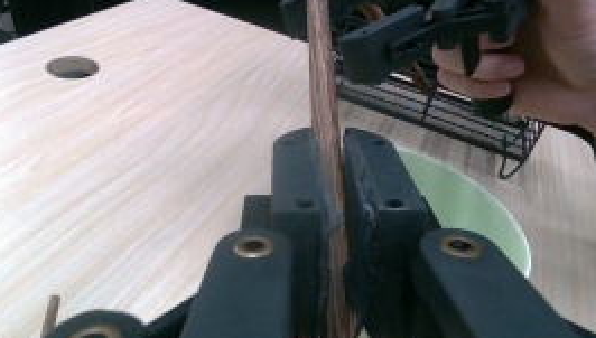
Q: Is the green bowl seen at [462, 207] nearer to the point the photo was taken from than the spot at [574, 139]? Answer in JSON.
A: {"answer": true}
